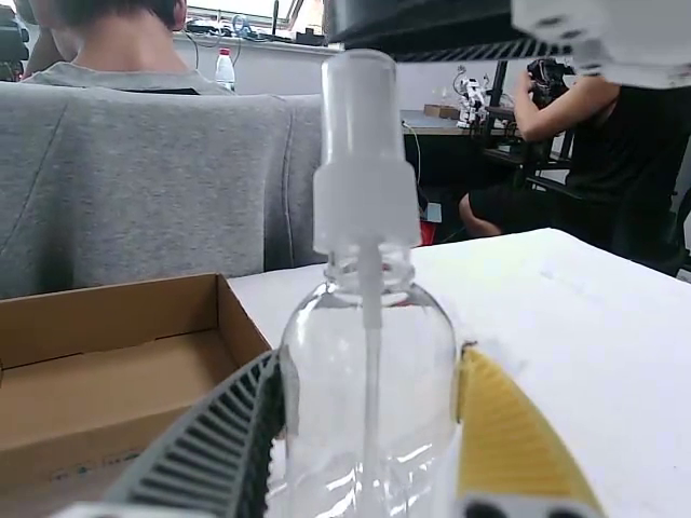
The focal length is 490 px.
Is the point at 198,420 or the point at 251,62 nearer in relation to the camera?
the point at 198,420

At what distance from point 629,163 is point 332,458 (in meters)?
1.431

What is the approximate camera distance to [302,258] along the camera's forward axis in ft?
1.956

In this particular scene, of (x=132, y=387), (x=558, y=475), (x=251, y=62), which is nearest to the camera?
(x=558, y=475)

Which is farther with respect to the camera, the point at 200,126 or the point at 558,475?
the point at 200,126

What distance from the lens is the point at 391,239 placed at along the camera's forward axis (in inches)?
4.15

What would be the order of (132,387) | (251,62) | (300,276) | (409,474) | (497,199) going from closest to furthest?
(409,474), (132,387), (300,276), (497,199), (251,62)

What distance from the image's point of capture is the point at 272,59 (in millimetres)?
2619

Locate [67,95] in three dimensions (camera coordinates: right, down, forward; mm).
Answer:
(-251, -149, 439)

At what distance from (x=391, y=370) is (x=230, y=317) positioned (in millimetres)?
334

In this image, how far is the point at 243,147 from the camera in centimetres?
51.1

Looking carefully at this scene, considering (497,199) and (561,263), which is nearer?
(561,263)

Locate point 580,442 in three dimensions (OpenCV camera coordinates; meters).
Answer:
(0.168, 0.131, 0.353)

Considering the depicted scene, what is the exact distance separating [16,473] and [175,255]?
0.281 m

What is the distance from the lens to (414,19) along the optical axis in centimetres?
13.4

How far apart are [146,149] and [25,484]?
0.307 meters

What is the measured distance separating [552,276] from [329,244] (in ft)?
1.841

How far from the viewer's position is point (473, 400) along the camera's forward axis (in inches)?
4.10

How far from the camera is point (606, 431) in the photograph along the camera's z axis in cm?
36.6

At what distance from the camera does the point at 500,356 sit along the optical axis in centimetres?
44.5

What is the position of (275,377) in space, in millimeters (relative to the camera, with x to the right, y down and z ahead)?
(-17, 27, 115)

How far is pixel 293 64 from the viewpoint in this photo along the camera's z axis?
2671 millimetres

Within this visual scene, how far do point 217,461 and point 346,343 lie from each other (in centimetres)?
3.6
